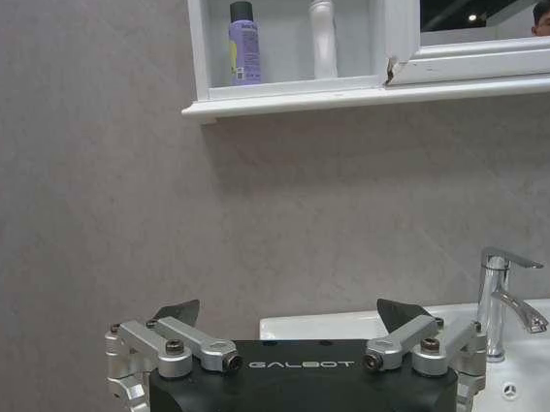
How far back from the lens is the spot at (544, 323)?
20.7 inches
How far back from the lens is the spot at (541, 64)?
21.5 inches
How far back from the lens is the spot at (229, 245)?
27.6 inches
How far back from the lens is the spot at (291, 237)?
27.4 inches
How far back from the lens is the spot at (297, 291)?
28.0 inches
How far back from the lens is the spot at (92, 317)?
28.6 inches
